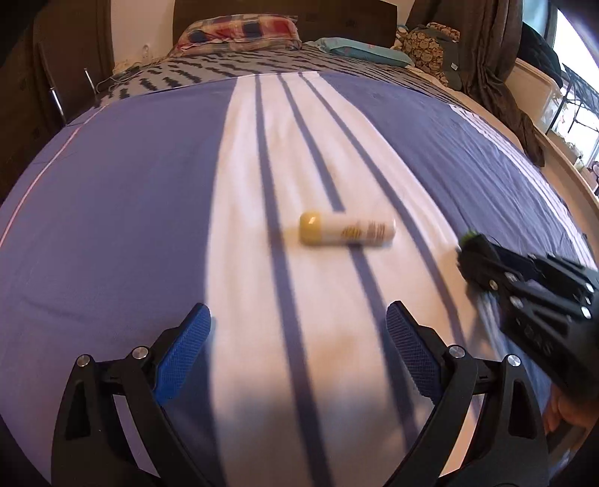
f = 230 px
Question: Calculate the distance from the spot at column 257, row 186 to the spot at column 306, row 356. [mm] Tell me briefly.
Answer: ~138 millimetres

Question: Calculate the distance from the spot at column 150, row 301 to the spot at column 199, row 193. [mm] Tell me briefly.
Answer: ~99 millimetres

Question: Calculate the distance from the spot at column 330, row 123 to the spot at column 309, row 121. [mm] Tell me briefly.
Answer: ~28 millimetres

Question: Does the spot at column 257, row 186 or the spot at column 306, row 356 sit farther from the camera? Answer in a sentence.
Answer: The spot at column 257, row 186 lies farther out.

